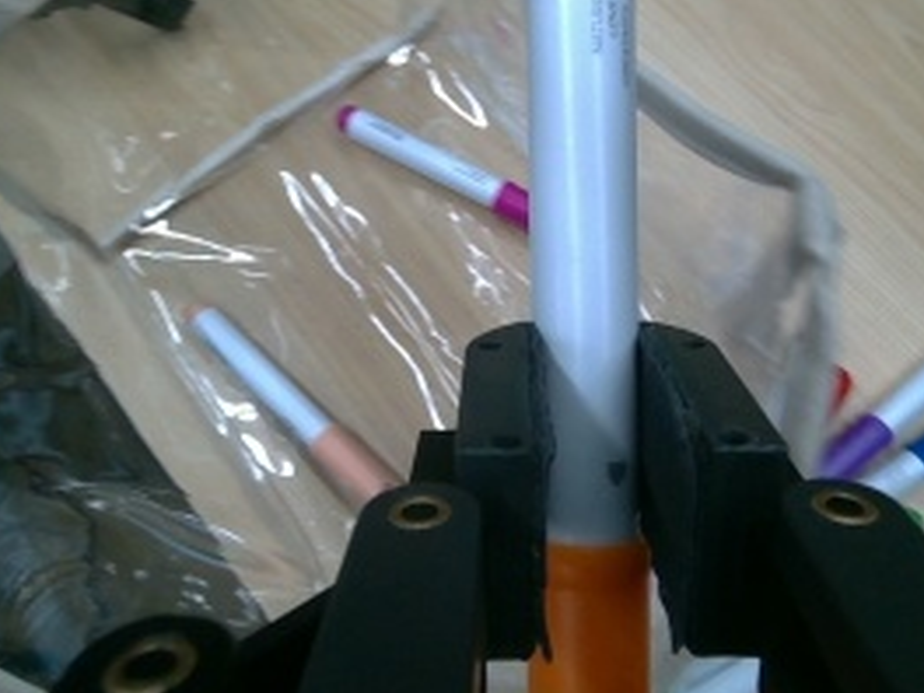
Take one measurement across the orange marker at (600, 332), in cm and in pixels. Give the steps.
Physical size ≈ 1.5 cm
Endpoints: (542, 332), (640, 332)
Size in pixels = 640 − 542 = 98 px
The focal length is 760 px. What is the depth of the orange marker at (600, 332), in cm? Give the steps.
Distance from the camera = focal length × physical size / size in pixels = 760 × 1.5 / 98 = 11.6 cm
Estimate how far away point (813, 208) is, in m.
0.137
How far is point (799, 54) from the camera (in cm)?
38.8
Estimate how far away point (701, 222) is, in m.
0.359
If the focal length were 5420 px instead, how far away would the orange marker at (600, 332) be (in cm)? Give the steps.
Distance from the camera = focal length × physical size / size in pixels = 5420 × 1.5 / 98 = 83.0 cm
